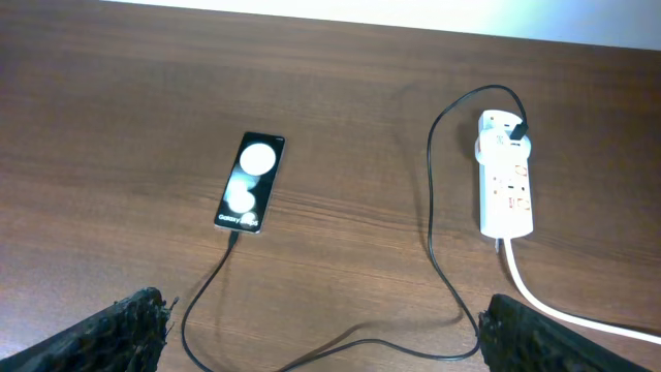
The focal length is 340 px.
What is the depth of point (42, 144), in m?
0.563
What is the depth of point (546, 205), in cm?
49.7
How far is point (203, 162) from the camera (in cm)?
54.0
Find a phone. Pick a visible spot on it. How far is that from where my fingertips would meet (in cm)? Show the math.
Where the fingertips would meet: at (326, 308), depth ≈ 9.5 cm
Phone: at (246, 195), depth ≈ 50.8 cm
Ahead = object depth - fingertip depth = 50.8 - 9.5 = 41.3 cm
Right of the fingertips ≈ -12.3 cm
Down from the fingertips ≈ -1.9 cm
Total distance = sqrt(ahead^2 + right^2 + down^2) = sqrt(41.3^2 + (-12.3)^2 + (-1.9)^2) = 43.1 cm
